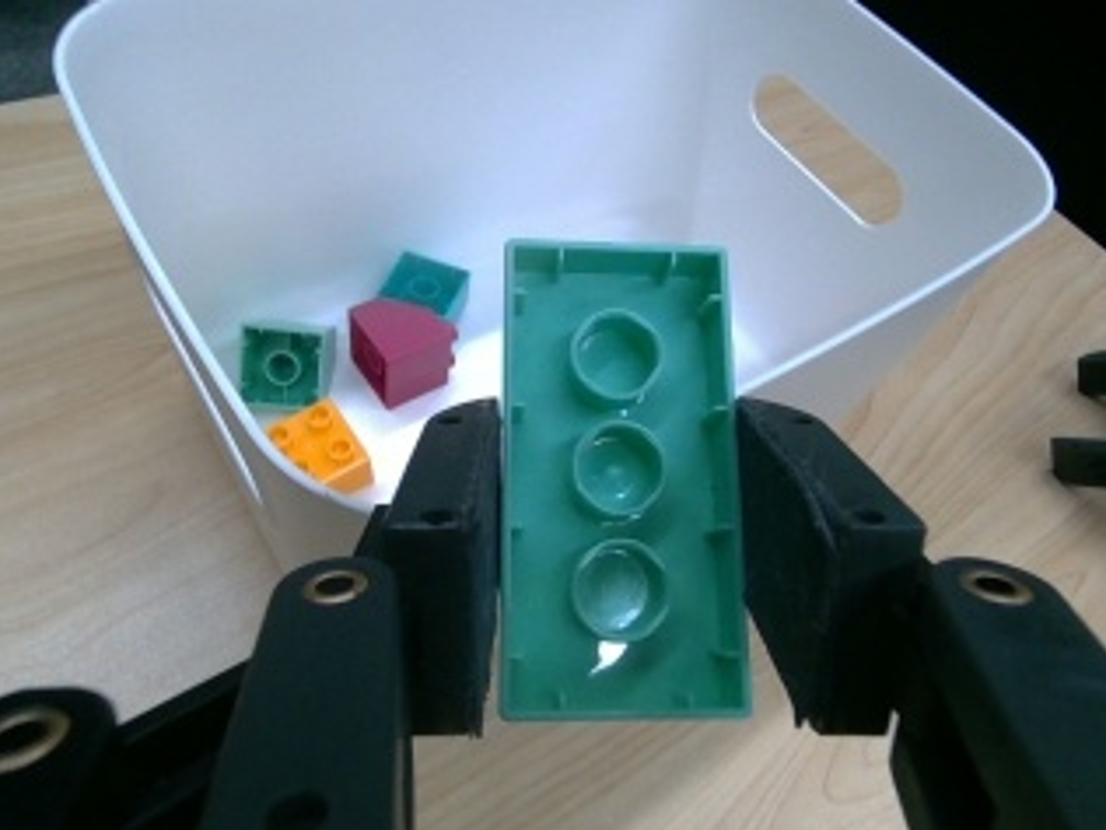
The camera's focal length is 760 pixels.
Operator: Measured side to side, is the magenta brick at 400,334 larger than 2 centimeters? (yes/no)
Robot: Yes
